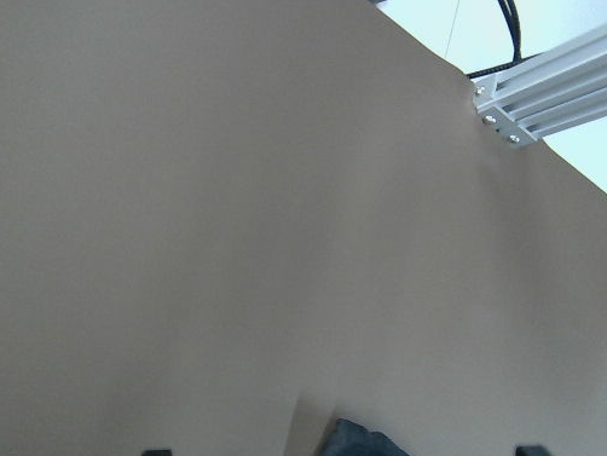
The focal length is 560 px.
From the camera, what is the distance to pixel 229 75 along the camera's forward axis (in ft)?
1.18

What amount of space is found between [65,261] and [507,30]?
55.9 cm

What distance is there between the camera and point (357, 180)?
0.41m

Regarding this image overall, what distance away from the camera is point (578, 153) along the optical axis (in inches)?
26.31

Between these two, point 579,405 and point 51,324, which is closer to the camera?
point 51,324

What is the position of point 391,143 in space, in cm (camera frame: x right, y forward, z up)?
(6.7, 43.2, 6.4)

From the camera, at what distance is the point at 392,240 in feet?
1.36

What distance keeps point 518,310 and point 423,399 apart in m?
0.14

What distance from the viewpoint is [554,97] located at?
1.481ft

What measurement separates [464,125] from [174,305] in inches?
11.82

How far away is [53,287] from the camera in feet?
0.90

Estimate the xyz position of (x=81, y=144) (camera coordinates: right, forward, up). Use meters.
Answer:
(-0.117, 0.299, 0.044)

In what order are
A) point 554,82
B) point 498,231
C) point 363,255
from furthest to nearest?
point 498,231, point 554,82, point 363,255

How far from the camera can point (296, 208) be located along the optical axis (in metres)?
0.37

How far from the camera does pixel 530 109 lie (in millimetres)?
469

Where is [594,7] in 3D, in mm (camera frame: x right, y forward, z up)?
(386, 762, 292)

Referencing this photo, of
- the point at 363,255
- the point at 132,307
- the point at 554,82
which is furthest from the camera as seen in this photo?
the point at 554,82

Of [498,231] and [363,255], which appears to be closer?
[363,255]

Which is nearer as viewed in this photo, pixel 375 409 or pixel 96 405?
pixel 96 405

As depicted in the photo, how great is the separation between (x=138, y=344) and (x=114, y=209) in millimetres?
73

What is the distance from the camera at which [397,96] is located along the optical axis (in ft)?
1.45

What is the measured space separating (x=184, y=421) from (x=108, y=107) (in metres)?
0.18

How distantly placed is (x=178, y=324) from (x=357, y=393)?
0.13 metres
